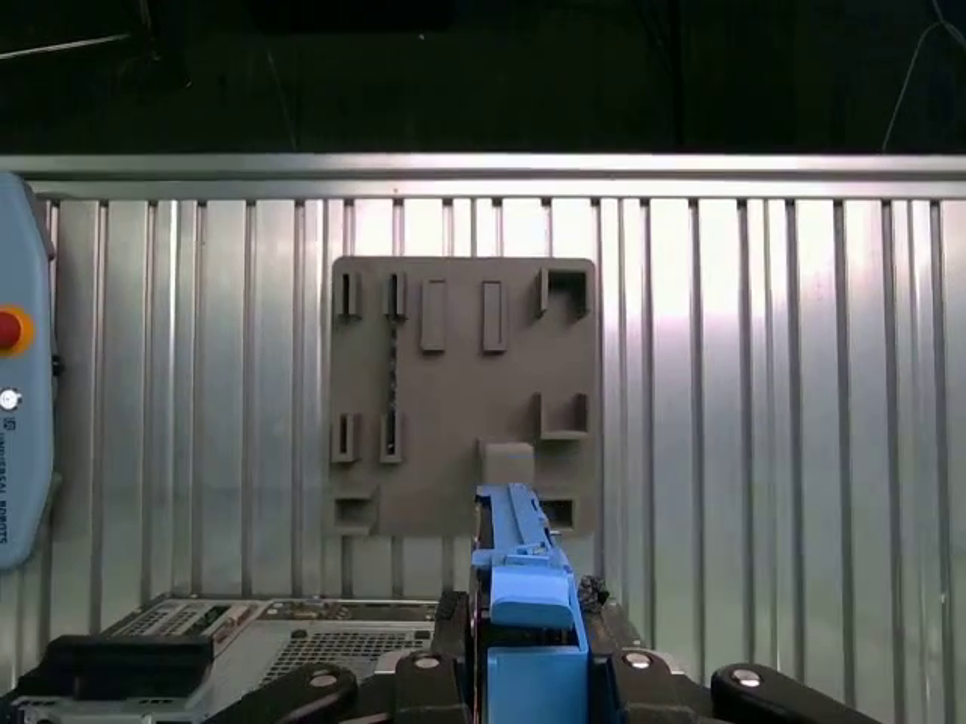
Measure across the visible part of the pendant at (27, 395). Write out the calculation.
Real span ≈ 27.3 cm
Opposite edges: (27, 187), (27, 558)
Span in the image = 558 − 187 = 371 px
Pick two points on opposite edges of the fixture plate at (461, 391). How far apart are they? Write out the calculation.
Real span ≈ 21.3 cm
Opposite edges: (464, 258), (464, 533)
Span in the image = 533 − 258 = 275 px
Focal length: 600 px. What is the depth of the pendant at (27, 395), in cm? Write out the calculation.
Distance from the camera = focal length × real span / span in the image = 600 × 27.3 / 371 = 44.2 cm
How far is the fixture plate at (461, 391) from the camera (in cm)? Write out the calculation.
Distance from the camera = focal length × real span / span in the image = 600 × 21.3 / 275 = 46.5 cm
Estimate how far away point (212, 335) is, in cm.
47.1
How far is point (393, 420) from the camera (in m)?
0.445
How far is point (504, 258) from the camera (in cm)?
46.7
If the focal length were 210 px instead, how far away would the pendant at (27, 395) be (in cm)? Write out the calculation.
Distance from the camera = focal length × real span / span in the image = 210 × 27.3 / 371 = 15.5 cm
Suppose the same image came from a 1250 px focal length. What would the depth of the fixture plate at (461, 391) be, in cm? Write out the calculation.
Distance from the camera = focal length × real span / span in the image = 1250 × 21.3 / 275 = 96.8 cm
